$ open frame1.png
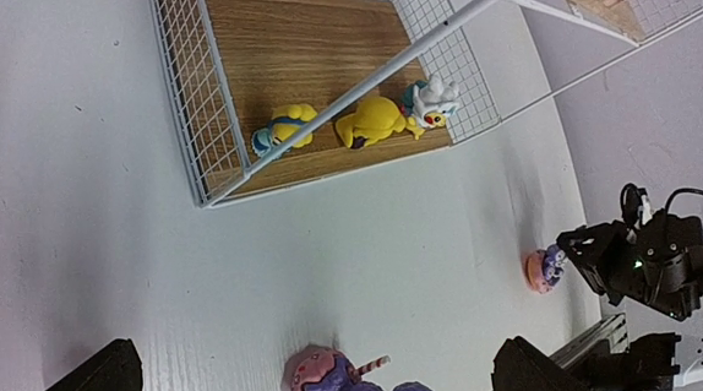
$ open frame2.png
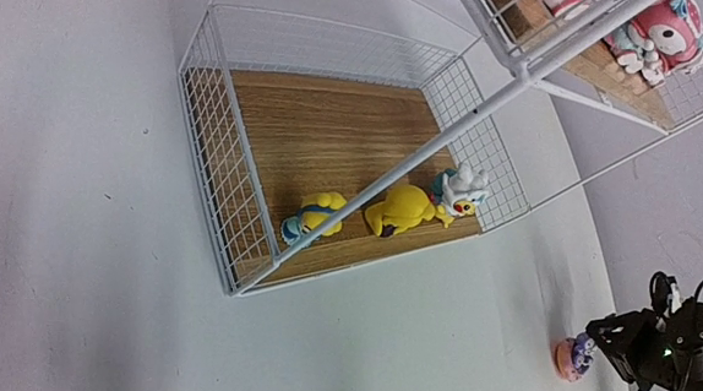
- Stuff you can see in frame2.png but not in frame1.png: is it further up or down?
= up
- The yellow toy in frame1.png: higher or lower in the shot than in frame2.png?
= higher
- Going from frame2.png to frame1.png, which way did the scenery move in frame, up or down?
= up
